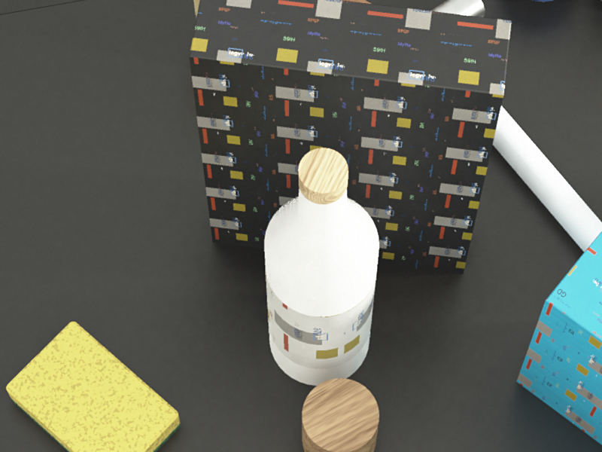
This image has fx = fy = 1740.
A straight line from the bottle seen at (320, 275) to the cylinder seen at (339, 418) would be 0.16 m long.
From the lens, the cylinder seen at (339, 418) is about 1.24 m away.
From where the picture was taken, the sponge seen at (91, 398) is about 1.28 m away.
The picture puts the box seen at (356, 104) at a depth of 1.11 m.
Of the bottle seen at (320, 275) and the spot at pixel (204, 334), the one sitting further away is the spot at pixel (204, 334).
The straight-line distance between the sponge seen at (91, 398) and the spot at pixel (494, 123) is 0.38 m.
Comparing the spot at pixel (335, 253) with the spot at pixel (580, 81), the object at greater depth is the spot at pixel (580, 81).
